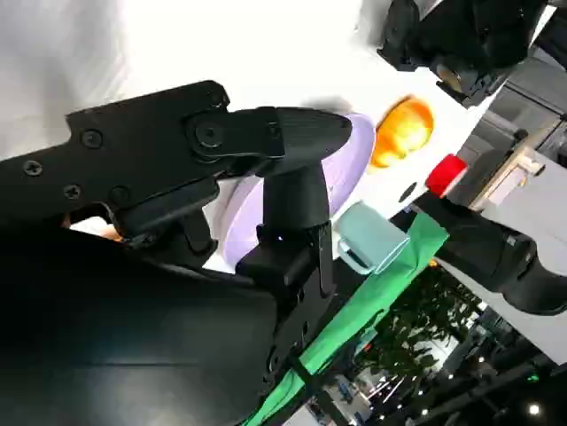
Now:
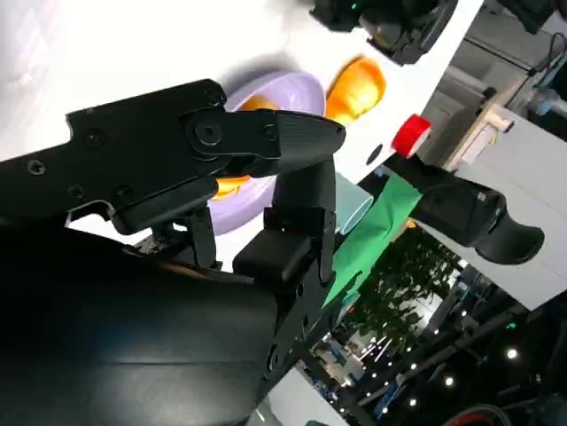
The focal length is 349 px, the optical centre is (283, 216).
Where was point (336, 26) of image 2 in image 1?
[403, 66]
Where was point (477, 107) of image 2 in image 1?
[506, 149]
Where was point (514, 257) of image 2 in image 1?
[547, 307]
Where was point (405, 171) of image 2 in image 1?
[432, 209]
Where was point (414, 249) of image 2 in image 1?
[431, 287]
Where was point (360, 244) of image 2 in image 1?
[384, 282]
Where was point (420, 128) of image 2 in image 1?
[455, 168]
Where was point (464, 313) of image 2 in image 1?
[481, 360]
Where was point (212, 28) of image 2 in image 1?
[279, 64]
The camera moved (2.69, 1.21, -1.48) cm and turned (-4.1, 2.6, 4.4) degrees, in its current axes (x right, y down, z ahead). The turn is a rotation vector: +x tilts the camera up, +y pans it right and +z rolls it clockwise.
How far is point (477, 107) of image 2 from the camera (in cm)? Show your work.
Match in image 1: (506, 149)
Lens distortion: small
Without the rotation = (506, 149) rotated by (4.1, -2.6, -4.4) degrees = (481, 109)
Shift in x = 481 - 477 = 4 px, too small to triangulate
Estimated depth: about 201.0 cm
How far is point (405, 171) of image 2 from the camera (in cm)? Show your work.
Match in image 1: (432, 209)
Lens distortion: small
Without the rotation = (432, 209) rotated by (4.1, -2.6, -4.4) degrees = (412, 174)
Shift in x = 412 - 405 = 7 px, too small to triangulate
Estimated depth: about 154.9 cm
